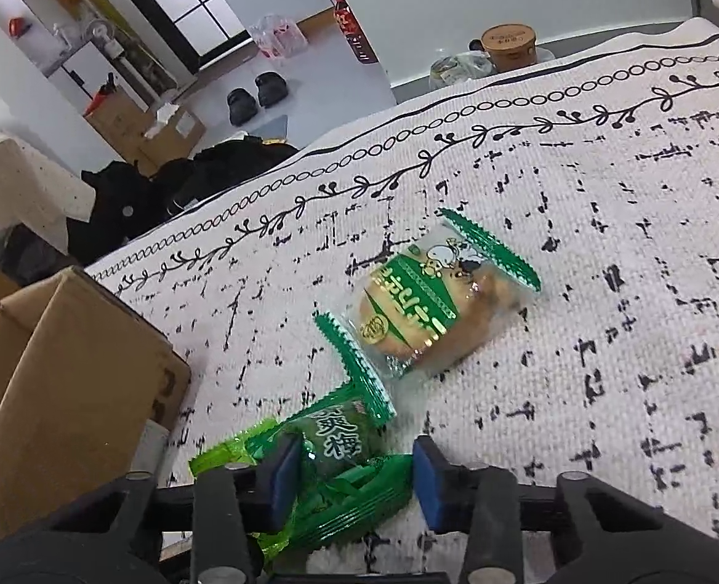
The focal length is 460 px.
Query: Could you estimate how far the green candy packs near (x=340, y=466) is from the camera? Use cm. Format: JSON
Result: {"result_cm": 13.1}
Query: How much farther away does the point at (x=21, y=163) sit than the point at (x=676, y=468)? Use cm. Format: JSON
Result: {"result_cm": 64.3}
Query: The point at (x=409, y=55) — depth? Use cm. Format: JSON
Result: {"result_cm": 112.3}
Query: What's the camera's distance to the point at (x=619, y=516)? Use cm. Format: JSON
Result: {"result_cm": 6.8}
